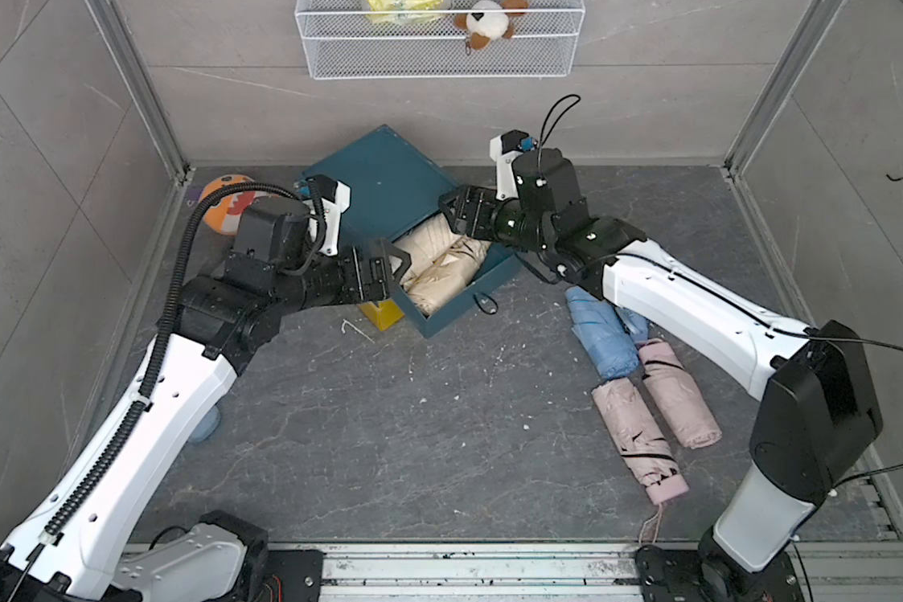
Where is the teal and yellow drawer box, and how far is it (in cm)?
(392, 185), 89.4 cm
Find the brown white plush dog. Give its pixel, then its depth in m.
(488, 20), 0.870 m
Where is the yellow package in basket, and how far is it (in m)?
(383, 3), 0.854 m
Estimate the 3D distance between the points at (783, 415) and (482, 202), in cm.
39.0
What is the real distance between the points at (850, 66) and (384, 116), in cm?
81.2
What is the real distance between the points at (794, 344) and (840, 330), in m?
0.039
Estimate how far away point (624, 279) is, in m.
0.576
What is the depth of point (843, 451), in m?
0.474
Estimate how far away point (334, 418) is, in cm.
89.4
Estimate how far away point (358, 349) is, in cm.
96.3
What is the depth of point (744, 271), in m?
1.067
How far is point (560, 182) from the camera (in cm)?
63.3
